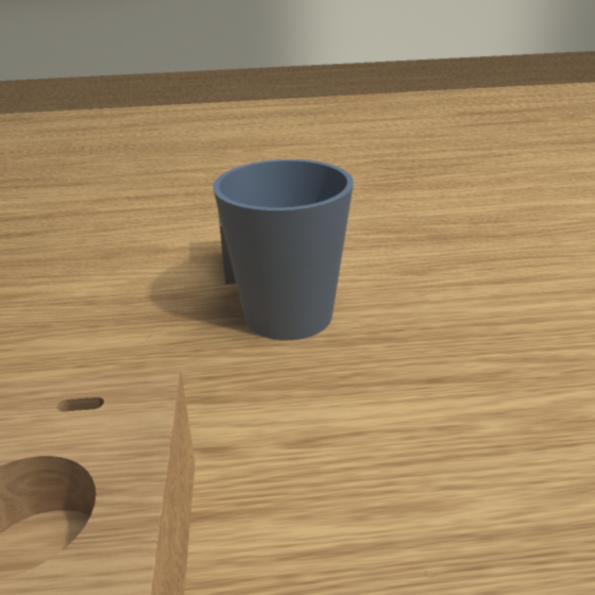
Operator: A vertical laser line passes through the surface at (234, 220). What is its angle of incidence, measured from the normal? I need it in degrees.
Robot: 82°
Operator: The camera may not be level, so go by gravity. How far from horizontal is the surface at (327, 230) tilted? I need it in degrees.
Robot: 82°
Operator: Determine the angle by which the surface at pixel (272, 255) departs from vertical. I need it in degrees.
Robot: 8°
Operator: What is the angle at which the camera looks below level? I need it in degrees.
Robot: 31°
